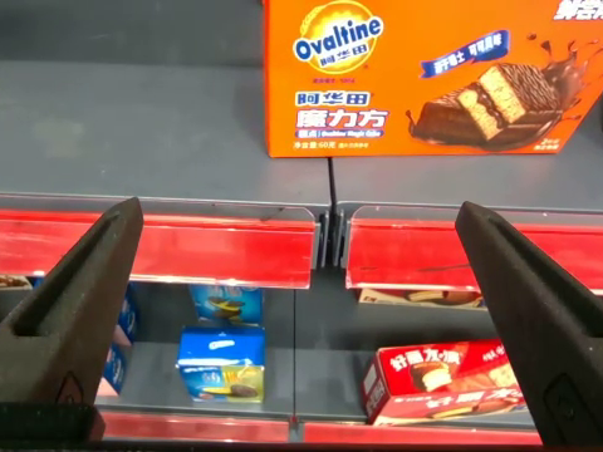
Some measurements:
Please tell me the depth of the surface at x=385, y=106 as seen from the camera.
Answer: 24.3 centimetres
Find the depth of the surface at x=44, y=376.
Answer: 6.6 centimetres
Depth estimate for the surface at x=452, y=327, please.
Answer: 64.0 centimetres
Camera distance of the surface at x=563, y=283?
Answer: 9.3 centimetres
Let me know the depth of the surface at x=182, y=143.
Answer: 26.3 centimetres
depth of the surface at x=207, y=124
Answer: 27.7 centimetres
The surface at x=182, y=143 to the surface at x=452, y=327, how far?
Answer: 52.6 centimetres
